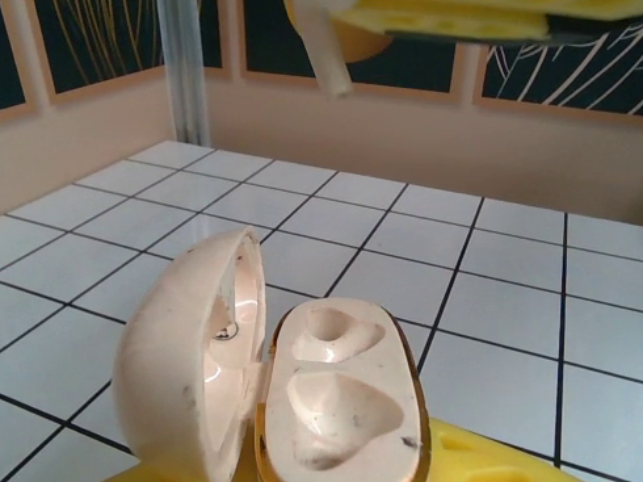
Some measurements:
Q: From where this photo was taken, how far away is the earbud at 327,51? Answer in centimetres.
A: Maybe 9.7 centimeters.
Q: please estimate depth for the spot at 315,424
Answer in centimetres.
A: It's 7.3 centimeters away.
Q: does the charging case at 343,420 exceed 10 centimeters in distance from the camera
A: No
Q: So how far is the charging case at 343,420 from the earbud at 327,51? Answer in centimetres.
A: Around 6.5 centimeters.
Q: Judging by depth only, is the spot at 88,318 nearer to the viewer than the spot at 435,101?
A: Yes
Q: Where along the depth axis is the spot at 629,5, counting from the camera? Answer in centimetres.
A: Roughly 9.2 centimeters from the viewpoint.
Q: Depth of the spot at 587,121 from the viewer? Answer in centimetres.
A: It's about 64.1 centimeters away.
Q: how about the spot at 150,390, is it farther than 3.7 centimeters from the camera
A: Yes
